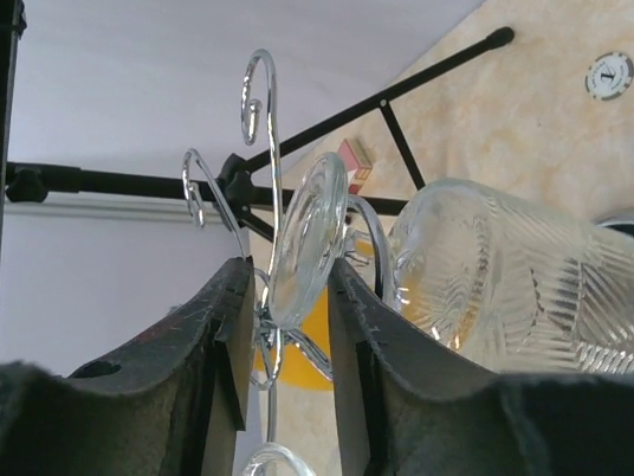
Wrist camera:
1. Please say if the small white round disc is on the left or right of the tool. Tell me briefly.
Going by the photo, right.
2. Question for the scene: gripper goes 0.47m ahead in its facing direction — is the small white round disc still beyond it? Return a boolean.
false
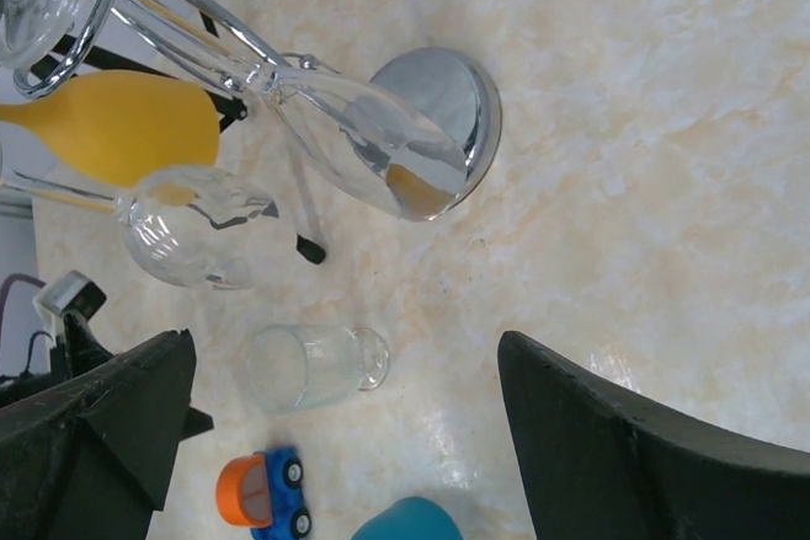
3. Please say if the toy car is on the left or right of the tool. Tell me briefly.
Going by the photo, left.
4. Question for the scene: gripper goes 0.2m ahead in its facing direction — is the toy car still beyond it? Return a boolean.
false
